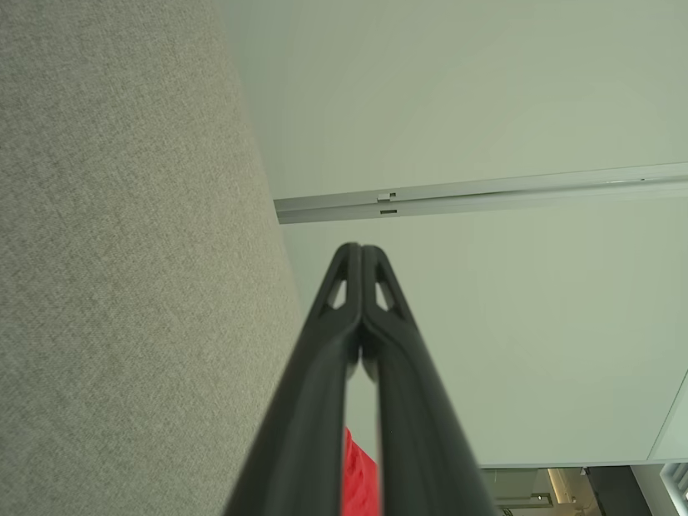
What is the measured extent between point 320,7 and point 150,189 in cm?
53.7

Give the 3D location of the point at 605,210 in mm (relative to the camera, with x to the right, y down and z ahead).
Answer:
(529, -96, 805)

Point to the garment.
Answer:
(359,491)

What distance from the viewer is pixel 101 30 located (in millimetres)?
191

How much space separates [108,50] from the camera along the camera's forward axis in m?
0.196

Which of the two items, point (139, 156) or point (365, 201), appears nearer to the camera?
point (139, 156)

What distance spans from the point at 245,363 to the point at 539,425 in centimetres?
116.7

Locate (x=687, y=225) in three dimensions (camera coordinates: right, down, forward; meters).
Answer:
(0.702, -0.065, 0.802)

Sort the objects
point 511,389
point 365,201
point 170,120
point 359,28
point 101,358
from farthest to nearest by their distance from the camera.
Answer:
point 511,389 > point 365,201 > point 359,28 > point 170,120 > point 101,358

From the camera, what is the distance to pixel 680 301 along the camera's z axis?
0.914 m

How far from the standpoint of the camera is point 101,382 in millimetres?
189

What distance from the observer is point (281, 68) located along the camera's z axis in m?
0.676

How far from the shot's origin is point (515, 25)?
24.57 inches

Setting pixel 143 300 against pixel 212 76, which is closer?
pixel 143 300

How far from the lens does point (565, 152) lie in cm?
74.3

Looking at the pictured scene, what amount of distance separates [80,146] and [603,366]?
123.9cm

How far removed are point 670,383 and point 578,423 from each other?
26.7 centimetres

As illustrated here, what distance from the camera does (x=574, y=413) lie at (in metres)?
1.171
